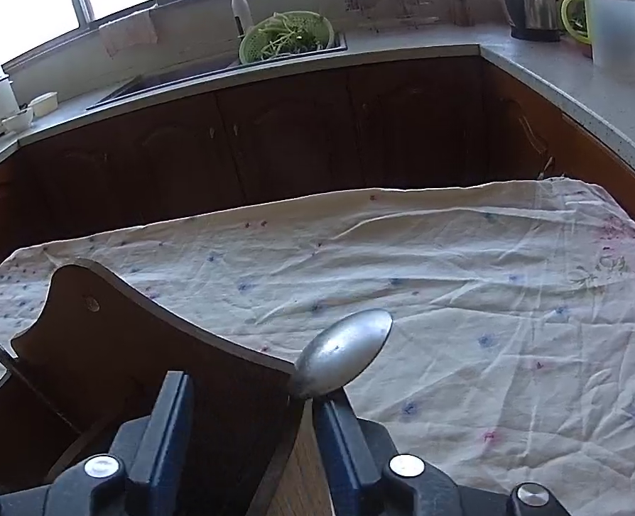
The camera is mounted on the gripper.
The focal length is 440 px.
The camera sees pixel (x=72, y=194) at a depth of 1.217 metres.
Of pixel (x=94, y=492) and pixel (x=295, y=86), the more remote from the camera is pixel (x=295, y=86).
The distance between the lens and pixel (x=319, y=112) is 1.082 metres.
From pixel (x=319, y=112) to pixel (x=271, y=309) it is 0.844 metres.
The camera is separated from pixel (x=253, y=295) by 0.364 metres.
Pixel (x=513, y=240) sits 0.367 metres from the camera.
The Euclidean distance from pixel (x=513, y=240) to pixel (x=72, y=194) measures 1.287 metres.
